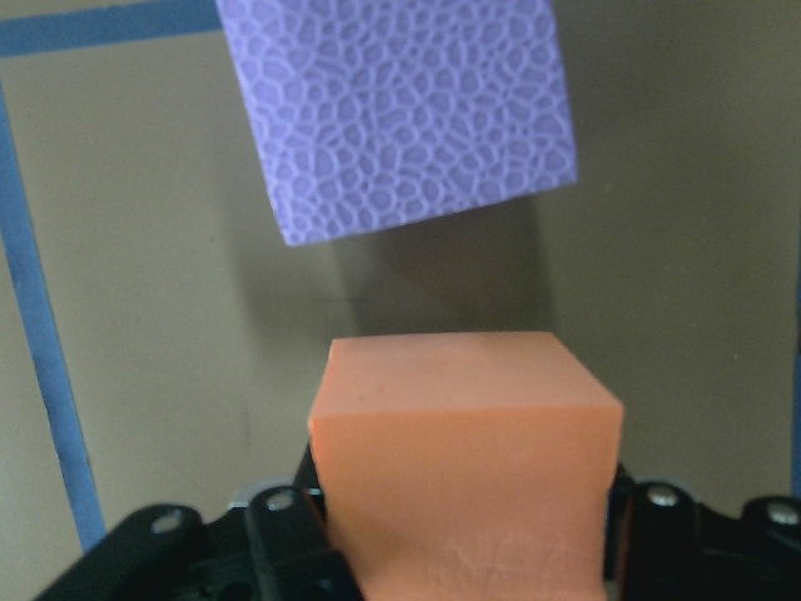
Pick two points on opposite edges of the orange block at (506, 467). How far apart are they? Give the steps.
True size: about 5.9 cm
Edges: (317, 467), (615, 467)
Size in the image = 615 - 317 = 298 px
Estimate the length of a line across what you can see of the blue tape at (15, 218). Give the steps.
True size: about 1.0 cm
Edges: (23, 323), (53, 316)
Size in the image = sqrt((53 - 23)^2 + (323 - 316)^2) = 31 px
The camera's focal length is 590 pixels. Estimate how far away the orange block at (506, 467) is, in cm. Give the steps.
Depth = focal length * true size / size in the image = 590 * 5.9 / 298 = 11.7 cm
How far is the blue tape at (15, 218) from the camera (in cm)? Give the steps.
Depth = focal length * true size / size in the image = 590 * 1.0 / 31 = 19.0 cm
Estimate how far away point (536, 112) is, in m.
0.11
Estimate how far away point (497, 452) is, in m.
0.12
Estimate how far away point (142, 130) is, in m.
0.17
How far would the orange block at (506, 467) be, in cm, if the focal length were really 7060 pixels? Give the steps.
Depth = focal length * true size / size in the image = 7060 * 5.9 / 298 = 139.8 cm
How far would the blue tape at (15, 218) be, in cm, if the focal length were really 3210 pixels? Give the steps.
Depth = focal length * true size / size in the image = 3210 * 1.0 / 31 = 103.5 cm
